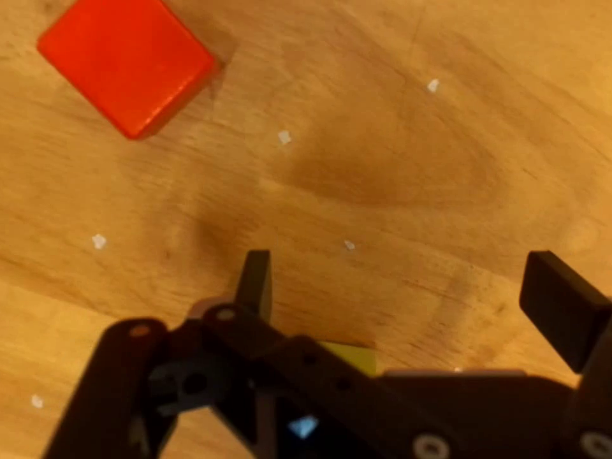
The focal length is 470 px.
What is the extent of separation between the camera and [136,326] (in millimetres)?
106

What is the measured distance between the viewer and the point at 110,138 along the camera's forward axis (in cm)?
17.3

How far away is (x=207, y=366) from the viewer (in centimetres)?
11.3

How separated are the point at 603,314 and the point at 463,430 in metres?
0.067

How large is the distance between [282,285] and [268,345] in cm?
9.5

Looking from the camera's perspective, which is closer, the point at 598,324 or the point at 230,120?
the point at 598,324

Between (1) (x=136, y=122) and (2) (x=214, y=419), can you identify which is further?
(2) (x=214, y=419)

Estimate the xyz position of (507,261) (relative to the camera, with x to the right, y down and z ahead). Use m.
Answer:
(0.086, 0.014, 0.197)

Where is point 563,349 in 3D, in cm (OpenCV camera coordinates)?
(7.5, 3.5, 13.4)

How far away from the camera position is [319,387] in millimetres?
82

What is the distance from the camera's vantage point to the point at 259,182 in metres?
0.181

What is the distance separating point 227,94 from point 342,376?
0.398 ft

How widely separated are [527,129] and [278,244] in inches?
4.28

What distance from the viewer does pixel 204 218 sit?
0.600ft

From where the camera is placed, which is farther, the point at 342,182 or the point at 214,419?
the point at 214,419

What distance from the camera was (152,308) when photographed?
19.1 cm

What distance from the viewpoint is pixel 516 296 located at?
20.2 centimetres
